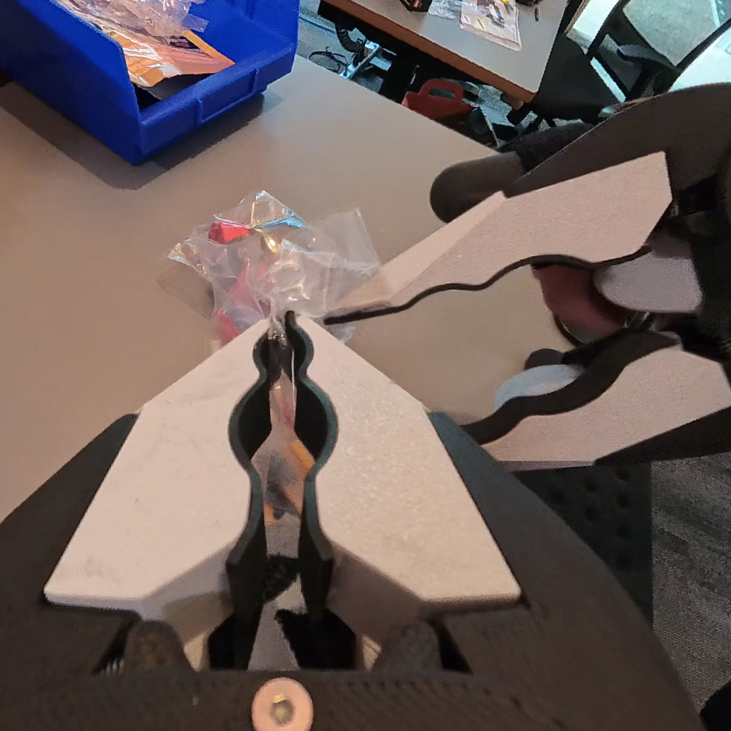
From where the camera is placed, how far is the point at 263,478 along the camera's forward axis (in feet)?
0.808

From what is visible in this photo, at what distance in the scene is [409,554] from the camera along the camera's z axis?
7.0 centimetres

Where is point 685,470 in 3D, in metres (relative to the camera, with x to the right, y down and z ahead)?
(1.040, 0.361, 1.883)

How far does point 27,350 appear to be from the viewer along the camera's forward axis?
278 mm

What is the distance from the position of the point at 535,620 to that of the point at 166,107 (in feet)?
1.346

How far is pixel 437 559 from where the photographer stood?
7.0 cm

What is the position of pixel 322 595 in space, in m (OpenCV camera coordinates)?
(-0.008, 0.036, 0.076)

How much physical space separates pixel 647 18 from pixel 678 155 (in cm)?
246.0

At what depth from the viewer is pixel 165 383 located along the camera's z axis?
302 millimetres

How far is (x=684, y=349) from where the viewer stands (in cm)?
16.7

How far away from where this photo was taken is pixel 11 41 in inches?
13.77

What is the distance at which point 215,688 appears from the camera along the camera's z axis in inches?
1.91

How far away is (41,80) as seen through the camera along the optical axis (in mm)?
365

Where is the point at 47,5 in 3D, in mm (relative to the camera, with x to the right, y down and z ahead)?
(-215, -240, 301)
